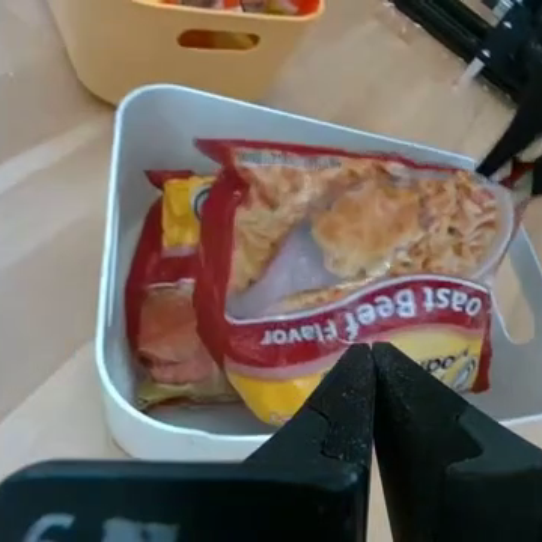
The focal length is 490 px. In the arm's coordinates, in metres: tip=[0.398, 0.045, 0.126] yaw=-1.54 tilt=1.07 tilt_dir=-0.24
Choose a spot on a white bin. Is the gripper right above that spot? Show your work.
White bin: pixel (169, 113)
Going straight down, the gripper lands at: (211, 492)
Gap right in the image ≈ -0.058 m
Gap up in the image ≈ 0.123 m
Image right, in the arm's axes = (cos(yaw), sin(yaw)) = (cos(-1.54), sin(-1.54)) = (0.031, -1.000)
Image up, in the arm's axes = (-sin(yaw), cos(yaw)) = (1.000, 0.031)
Move = gap right · image right + gap up · image up = -0.058 · (0.031, -1.000) + 0.123 · (1.000, 0.031) = (0.121, 0.062) m
Goal = tip + move = (0.398, 0.045) + (0.121, 0.062) = (0.519, 0.107) m
Length of the move = √(0.121² + 0.062²) = 0.136 m
Lined up (within 0.02 m)? 0.136 ≥ 0.02, so no
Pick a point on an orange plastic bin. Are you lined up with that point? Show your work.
Orange plastic bin: pixel (125, 35)
Going straight down, the gripper lands at: (211, 492)
Gap right in the image ≈ -0.088 m
Gap up in the image ≈ 0.181 m
Image right, in the arm's axes = (cos(yaw), sin(yaw)) = (cos(-1.54), sin(-1.54)) = (0.031, -1.000)
Image up, in the arm's axes = (-sin(yaw), cos(yaw)) = (1.000, 0.031)
Move = gap right · image right + gap up · image up = -0.088 · (0.031, -1.000) + 0.181 · (1.000, 0.031) = (0.178, 0.094) m
Goal = tip + move = (0.398, 0.045) + (0.178, 0.094) = (0.576, 0.139) m
Length of the move = √(0.178² + 0.094²) = 0.201 m
Lined up (within 0.02 m)? 0.201 ≥ 0.02, so no
